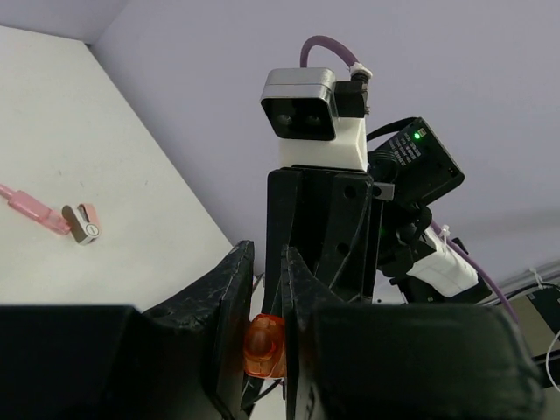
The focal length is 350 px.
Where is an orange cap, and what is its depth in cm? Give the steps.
Pixel: (263, 349)
Edges: (265, 314), (265, 377)
Span in pixels = 377 - 314 = 63 px
Physical span ~ 2.0 cm
Distance from the camera = focal length * physical span / span in pixels = 350 * 2.0 / 63 = 11.1 cm
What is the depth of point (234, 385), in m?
0.089
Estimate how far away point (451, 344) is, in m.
0.032
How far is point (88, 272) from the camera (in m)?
0.506
